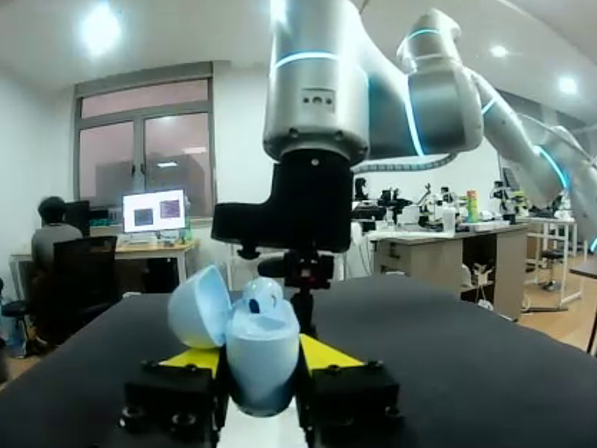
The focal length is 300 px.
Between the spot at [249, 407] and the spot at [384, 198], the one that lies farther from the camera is the spot at [384, 198].
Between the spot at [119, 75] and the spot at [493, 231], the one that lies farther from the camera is the spot at [119, 75].
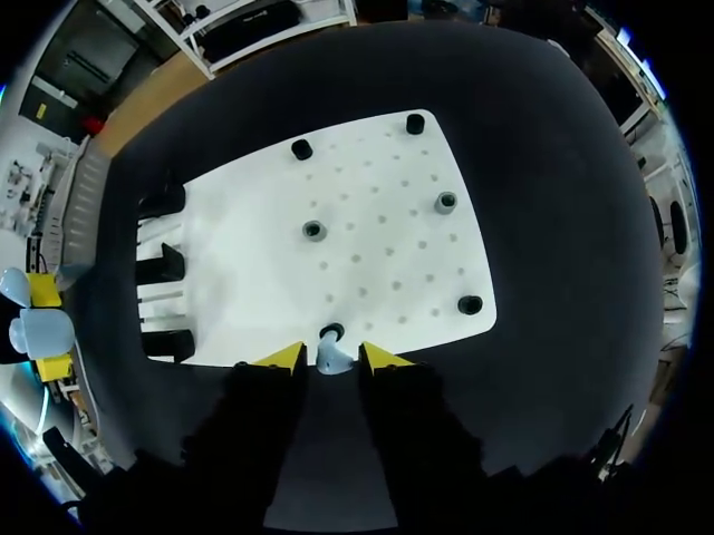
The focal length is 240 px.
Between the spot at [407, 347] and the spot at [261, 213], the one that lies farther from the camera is the spot at [261, 213].
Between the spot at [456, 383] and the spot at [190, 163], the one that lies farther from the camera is the spot at [190, 163].
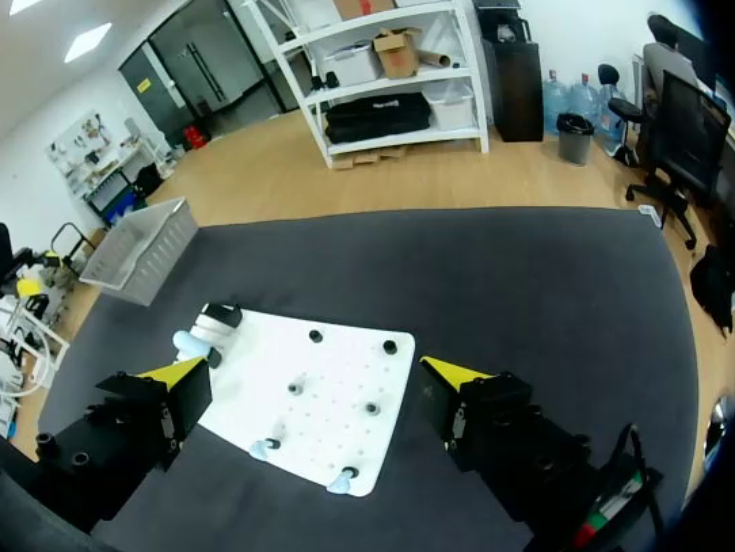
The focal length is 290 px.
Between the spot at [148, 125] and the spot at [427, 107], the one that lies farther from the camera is the spot at [148, 125].
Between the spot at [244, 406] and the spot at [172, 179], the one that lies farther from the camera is the spot at [172, 179].
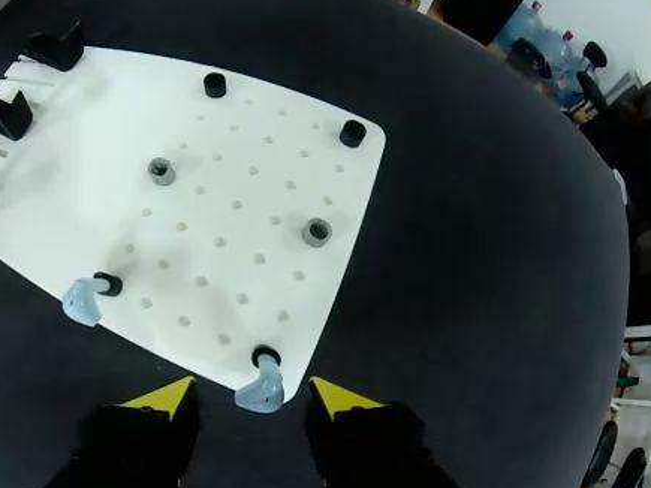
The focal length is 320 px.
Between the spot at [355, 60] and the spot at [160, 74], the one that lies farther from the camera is the spot at [355, 60].
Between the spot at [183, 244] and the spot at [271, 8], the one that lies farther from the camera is the spot at [271, 8].
